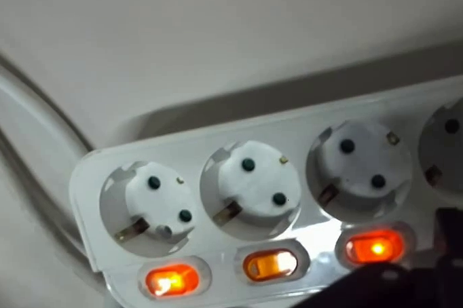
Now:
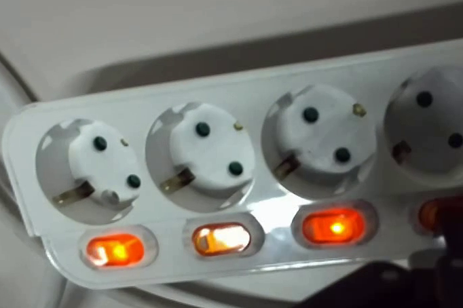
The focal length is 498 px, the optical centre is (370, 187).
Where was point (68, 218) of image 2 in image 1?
[129, 252]
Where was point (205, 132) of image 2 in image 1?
[250, 167]
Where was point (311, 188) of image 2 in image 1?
[351, 213]
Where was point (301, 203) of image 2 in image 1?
[343, 227]
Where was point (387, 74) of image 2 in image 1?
[418, 106]
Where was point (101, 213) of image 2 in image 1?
[156, 246]
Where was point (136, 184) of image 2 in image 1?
[187, 218]
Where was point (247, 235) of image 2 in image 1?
[294, 260]
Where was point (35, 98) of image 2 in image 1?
[90, 146]
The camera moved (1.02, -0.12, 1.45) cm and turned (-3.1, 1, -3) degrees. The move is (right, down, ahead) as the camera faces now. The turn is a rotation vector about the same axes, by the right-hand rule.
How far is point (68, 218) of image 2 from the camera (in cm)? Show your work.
Same point in image 1: (129, 252)
Lens distortion: small
Corrected for the turn = (129, 252) rotated by (3.1, -1, 3) degrees = (117, 212)
Shift in x = 117 - 68 = 49 px
Pixels from centre = 117 - 370 = -253 px
Depth = (focal length × move right - pixels from centre × move ahead) / shift = (498 × 1.02 - (-253) × 1.45) / 49 = (507.96 - (-366.85)) / 49 = 874.81 / 49 = 17.9 cm
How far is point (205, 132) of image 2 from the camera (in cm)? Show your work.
Same point in image 1: (250, 167)
Lens distortion: small
Corrected for the turn = (250, 167) rotated by (3.1, -1, 3) degrees = (242, 133)
Shift in x = 242 - 205 = 37 px
Pixels from centre = 242 - 370 = -128 px
Depth = (focal length × move right - pixels from centre × move ahead) / shift = (498 × 1.02 - (-128) × 1.45) / 37 = (507.96 - (-185.6)) / 37 = 693.56 / 37 = 18.7 cm
